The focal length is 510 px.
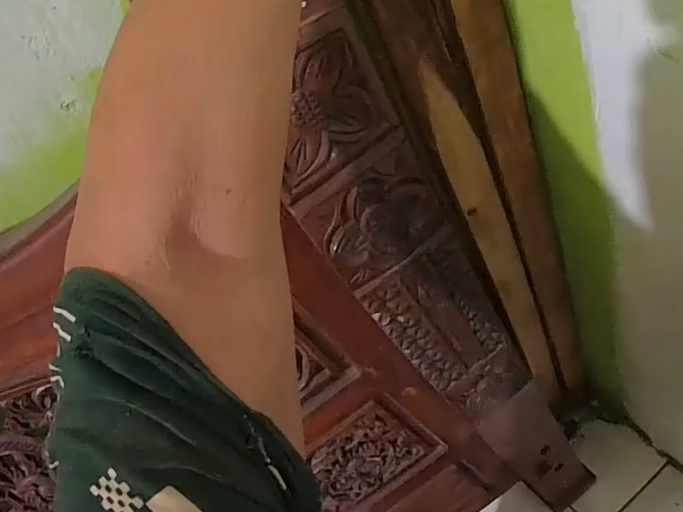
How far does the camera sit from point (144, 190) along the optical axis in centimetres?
17.0

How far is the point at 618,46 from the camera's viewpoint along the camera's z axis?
35.7cm

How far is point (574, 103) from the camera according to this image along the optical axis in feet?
1.569

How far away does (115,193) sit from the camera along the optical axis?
0.555ft

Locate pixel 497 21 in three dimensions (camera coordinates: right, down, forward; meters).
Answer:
(0.158, -0.247, 0.483)

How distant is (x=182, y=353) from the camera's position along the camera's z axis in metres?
0.162

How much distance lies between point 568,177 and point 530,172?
0.059 metres

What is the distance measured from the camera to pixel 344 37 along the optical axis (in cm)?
33.9

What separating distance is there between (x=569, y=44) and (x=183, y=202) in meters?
0.400

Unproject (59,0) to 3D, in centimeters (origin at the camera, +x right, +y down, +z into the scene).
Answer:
(-28.2, -20.6, 38.3)

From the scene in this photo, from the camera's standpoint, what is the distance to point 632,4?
1.019 feet

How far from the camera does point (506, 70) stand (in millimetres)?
526

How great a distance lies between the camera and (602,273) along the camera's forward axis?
2.316ft

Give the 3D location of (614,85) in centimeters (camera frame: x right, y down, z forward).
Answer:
(24.4, -15.2, 39.7)
